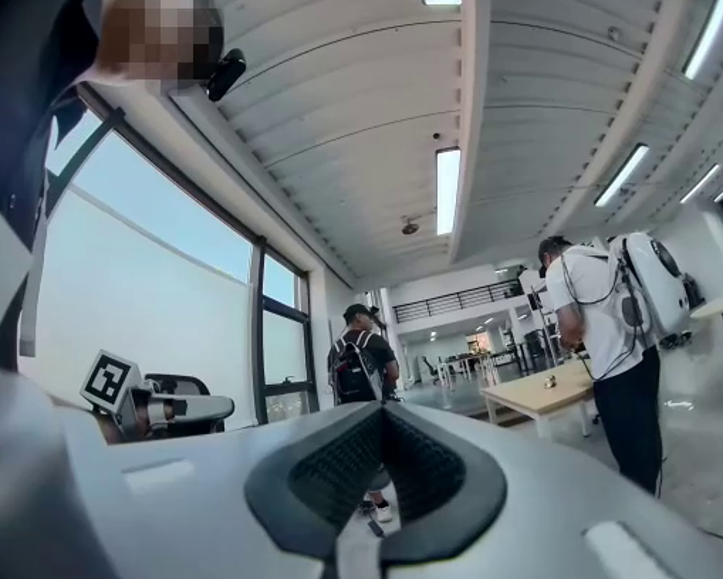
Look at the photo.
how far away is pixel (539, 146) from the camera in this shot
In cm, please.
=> Approximately 161.4 cm.
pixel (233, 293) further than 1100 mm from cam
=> yes
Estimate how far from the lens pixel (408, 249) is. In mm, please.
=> Pixel (408, 249) sits about 3521 mm away.
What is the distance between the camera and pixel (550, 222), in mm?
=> 2928 mm or so.
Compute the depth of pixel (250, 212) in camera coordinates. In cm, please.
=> 187.1 cm.
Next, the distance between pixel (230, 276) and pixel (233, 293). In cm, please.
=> That's roughly 15.1 cm.
